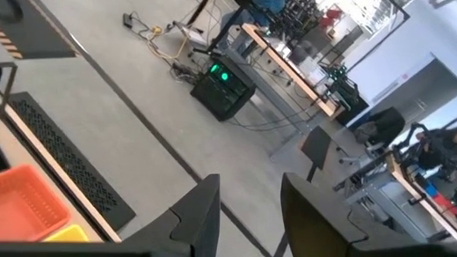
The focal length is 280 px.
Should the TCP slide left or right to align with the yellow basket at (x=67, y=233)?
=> left
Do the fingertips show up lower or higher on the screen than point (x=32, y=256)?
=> higher
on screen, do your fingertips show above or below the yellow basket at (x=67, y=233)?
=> above
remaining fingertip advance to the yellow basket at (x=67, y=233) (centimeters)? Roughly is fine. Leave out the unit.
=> 25
